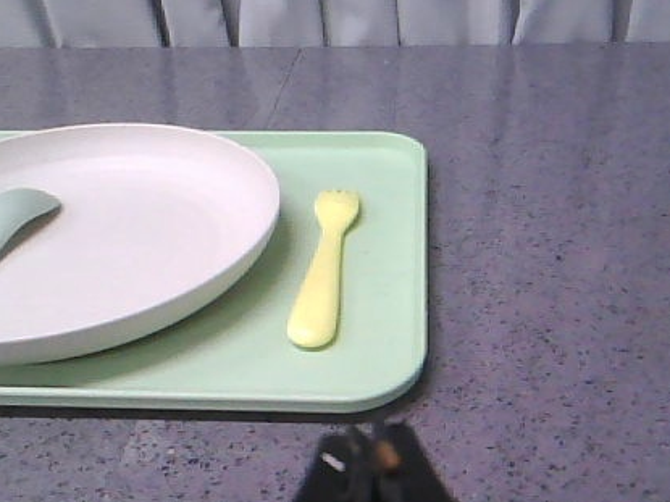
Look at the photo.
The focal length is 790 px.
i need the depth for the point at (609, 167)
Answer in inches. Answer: 19.8 inches.
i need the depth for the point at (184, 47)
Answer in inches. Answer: 29.6 inches.
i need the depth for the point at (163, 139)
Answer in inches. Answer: 19.8 inches.
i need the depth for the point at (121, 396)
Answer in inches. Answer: 12.5 inches.
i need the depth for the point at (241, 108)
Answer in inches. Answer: 24.4 inches.
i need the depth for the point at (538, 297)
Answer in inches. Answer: 15.2 inches.
